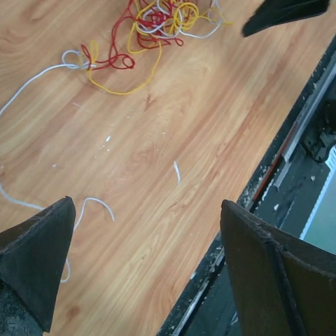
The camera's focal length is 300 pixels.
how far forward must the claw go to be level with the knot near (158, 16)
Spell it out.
thirty-two centimetres

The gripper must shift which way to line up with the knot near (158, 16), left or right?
right

